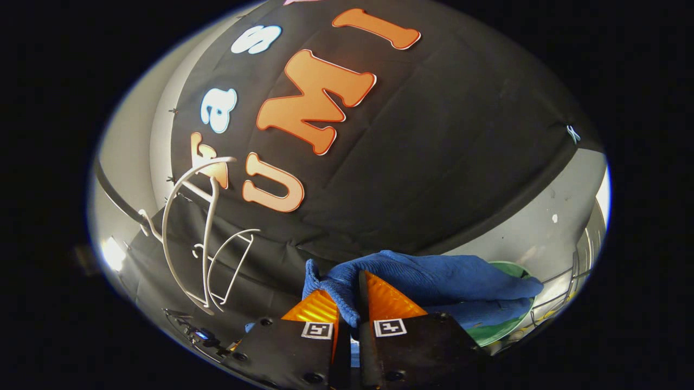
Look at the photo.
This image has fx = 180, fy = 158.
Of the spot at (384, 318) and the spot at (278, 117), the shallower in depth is the spot at (384, 318).
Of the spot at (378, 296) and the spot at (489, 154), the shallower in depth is the spot at (378, 296).
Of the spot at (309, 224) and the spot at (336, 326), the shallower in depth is the spot at (336, 326).
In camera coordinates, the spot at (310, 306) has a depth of 3.0 in.
